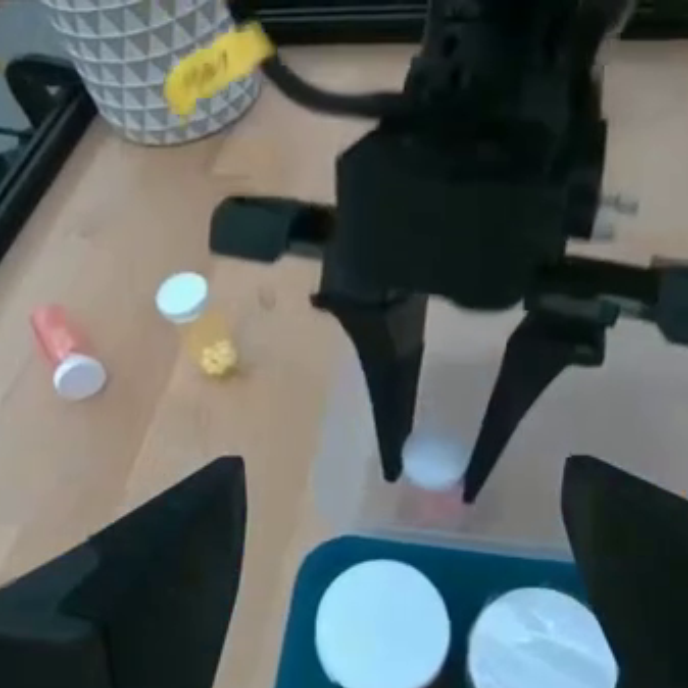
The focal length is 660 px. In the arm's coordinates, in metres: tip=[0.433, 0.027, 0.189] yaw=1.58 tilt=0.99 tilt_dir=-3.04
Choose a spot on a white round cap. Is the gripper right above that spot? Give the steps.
White round cap: pixel (380, 615)
Where the gripper would land: (436, 663)
Offset right in the image ≈ -0.017 m
Offset up in the image ≈ 0.015 m
Image right, in the arm's axes = (cos(yaw), sin(yaw)) = (cos(1.58), sin(1.58)) = (-0.009, 1.000)
Image up, in the arm's axes = (-sin(yaw), cos(yaw)) = (-1.000, -0.009)
Move = offset right × image right + offset up × image up = -0.017 × (-0.009, 1.000) + 0.015 × (-1.000, -0.009) = (-0.015, -0.017) m
Target = tip + move = (0.433, 0.027) + (-0.015, -0.017) = (0.418, 0.010) m
Length of the move = √((-0.015)² + (-0.017)²) = 0.023 m
Lined up (within 0.02 m)? 0.023 ≥ 0.02, so no
